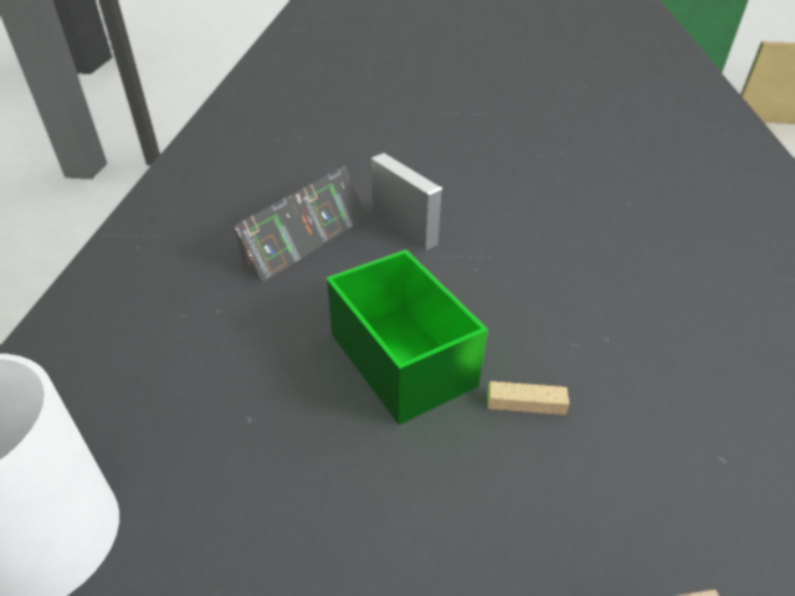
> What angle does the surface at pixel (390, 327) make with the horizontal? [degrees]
0 degrees
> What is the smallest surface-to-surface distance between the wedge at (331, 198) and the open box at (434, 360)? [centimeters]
8.9 cm
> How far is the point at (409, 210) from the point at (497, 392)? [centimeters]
20.4 cm
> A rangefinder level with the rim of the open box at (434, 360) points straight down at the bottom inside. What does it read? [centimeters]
5.3 cm
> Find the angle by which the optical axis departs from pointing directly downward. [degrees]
49 degrees
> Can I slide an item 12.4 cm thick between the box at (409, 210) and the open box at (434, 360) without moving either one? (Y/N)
N
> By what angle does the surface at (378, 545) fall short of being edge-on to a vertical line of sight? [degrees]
90 degrees
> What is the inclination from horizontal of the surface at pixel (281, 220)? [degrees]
61 degrees
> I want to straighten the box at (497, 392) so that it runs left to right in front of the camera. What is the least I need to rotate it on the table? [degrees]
5 degrees
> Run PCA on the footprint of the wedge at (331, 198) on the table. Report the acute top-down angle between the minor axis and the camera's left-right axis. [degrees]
39 degrees
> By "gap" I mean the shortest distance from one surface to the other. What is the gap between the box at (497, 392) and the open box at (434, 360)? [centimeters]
0.7 cm
